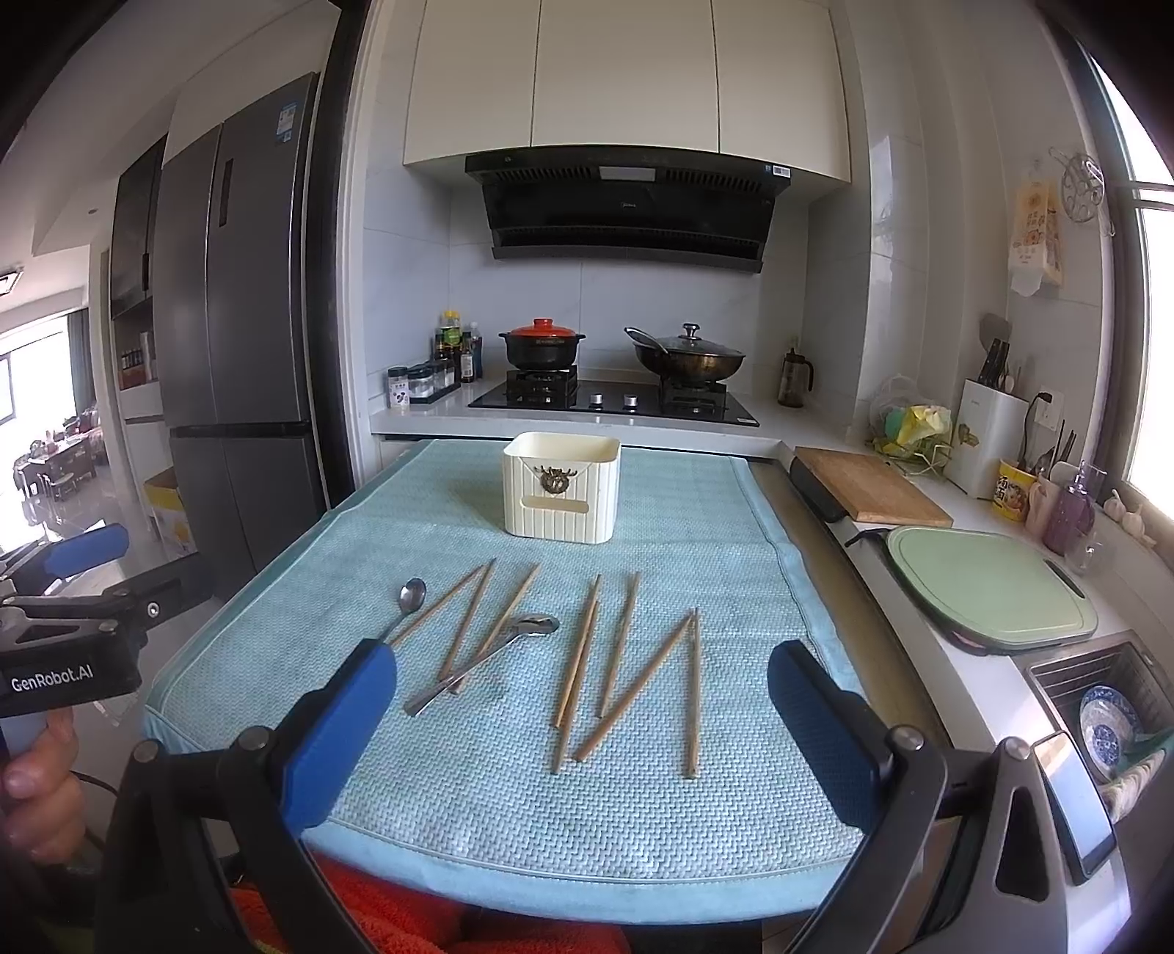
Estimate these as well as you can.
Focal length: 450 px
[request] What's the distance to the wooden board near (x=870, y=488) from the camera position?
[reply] Around 26.6 in.
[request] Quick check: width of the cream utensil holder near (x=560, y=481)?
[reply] About 6.4 in across.
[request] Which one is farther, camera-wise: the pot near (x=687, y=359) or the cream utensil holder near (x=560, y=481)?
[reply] That would be the pot.
